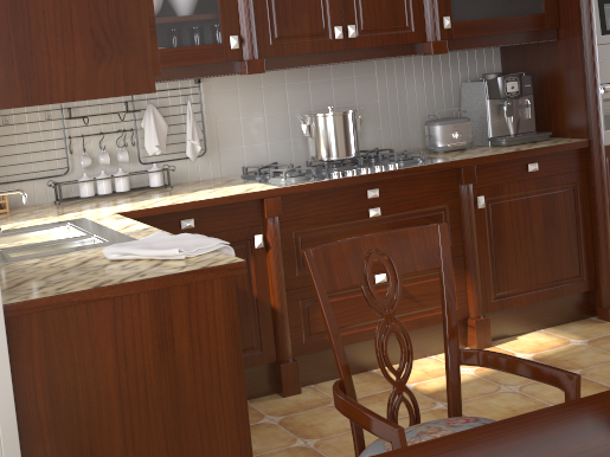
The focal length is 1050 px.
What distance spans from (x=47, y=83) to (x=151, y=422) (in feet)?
2.82

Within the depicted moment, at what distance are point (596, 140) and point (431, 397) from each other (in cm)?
145

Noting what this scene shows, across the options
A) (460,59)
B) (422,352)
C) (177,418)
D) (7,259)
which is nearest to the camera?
(177,418)

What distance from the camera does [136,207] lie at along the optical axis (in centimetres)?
382

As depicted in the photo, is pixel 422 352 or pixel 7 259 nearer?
pixel 7 259

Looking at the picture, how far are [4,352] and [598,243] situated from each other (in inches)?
121

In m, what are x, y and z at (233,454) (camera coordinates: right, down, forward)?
(-0.18, 0.57, 2.70)

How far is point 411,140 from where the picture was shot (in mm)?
4961

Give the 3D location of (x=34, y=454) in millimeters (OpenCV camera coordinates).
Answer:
(-631, 525, 2471)

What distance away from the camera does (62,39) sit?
7.90 feet

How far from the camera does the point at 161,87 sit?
4.39 m

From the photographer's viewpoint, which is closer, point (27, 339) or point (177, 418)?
point (27, 339)

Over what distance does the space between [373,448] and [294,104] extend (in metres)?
2.84

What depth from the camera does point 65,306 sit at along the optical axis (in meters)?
2.46

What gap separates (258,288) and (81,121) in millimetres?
1020

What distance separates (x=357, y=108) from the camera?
15.8 ft

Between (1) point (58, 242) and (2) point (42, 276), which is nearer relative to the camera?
(2) point (42, 276)

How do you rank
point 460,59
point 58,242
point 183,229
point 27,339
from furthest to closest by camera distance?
point 460,59, point 183,229, point 58,242, point 27,339

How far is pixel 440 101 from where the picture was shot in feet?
16.4

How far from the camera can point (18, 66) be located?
2.37 meters

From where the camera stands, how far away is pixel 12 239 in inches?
137

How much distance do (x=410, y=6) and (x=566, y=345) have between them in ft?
5.10

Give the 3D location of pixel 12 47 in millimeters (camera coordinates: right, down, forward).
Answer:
(-672, -414, 2359)
